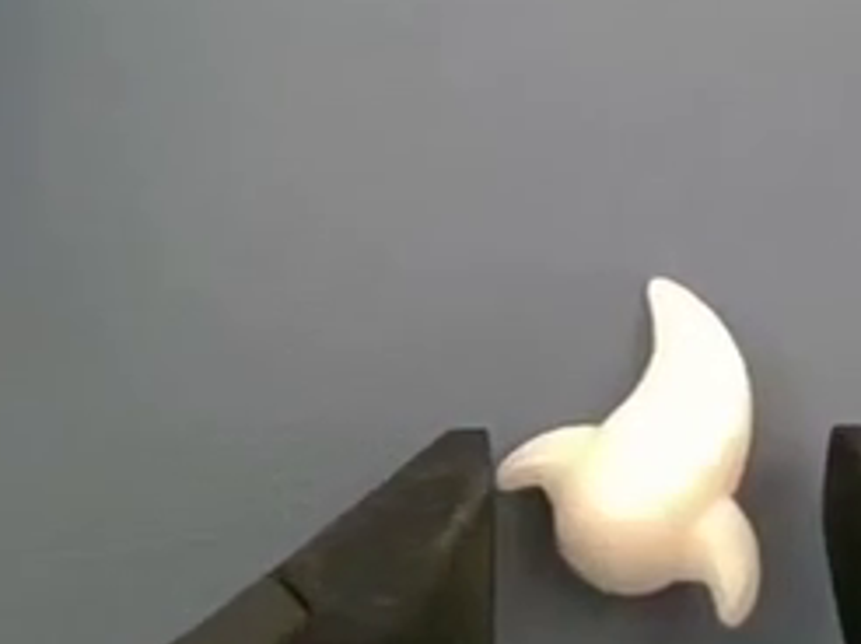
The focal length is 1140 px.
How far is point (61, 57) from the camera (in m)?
0.12
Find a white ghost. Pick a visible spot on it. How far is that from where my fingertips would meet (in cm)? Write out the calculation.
Where the fingertips would meet: at (648, 503), depth ≈ 10.9 cm
White ghost: at (635, 474), depth ≈ 10.1 cm
Ahead = object depth - fingertip depth = 10.1 - 10.9 = -0.8 cm
Right of the fingertips ≈ -0.2 cm
Down from the fingertips ≈ -0.4 cm
Distance = √(ahead² + right² + down²) = √((-0.8)² + (-0.2)² + (-0.4)²) = 0.9 cm
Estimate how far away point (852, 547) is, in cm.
9.8
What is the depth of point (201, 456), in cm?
10.8
